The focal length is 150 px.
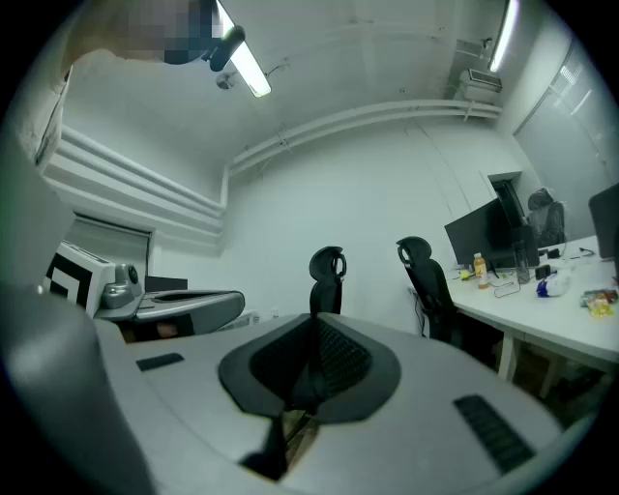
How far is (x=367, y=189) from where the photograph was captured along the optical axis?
1.649 m

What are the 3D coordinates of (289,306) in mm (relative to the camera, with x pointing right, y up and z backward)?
(-268, -755, -1669)

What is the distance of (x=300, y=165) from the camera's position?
6.554 feet

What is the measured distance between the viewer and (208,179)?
1981 mm

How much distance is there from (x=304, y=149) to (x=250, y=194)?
3.658ft

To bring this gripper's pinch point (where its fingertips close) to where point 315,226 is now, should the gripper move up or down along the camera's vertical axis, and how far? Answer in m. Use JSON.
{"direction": "up", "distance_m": 0.268}

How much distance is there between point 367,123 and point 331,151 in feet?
2.112

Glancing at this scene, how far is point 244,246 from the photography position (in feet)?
6.609

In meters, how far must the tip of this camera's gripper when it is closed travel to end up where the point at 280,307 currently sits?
1.796

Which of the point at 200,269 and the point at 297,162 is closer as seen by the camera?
the point at 200,269

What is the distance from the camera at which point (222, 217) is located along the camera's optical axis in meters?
1.850

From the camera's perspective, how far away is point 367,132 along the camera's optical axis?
179.2 cm

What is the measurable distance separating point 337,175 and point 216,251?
2.084 meters

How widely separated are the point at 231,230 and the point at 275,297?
1.259 meters

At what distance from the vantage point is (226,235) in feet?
7.031

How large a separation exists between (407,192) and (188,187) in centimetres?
288.2

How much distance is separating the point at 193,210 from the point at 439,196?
2.921m

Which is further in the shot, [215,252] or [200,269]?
[215,252]

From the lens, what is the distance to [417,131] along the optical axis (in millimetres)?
1569

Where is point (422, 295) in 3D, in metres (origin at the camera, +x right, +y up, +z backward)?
(0.742, -0.344, -0.820)

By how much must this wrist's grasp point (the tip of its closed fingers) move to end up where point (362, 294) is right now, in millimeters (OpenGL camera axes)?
(538, -477, -1350)

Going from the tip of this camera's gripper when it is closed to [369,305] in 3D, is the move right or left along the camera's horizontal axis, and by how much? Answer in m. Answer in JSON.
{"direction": "right", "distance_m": 0.616}

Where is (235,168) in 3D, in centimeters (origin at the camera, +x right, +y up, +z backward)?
(-119.3, 118.3, -198.2)

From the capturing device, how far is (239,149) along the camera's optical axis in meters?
2.007

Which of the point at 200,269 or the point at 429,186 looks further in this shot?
the point at 200,269
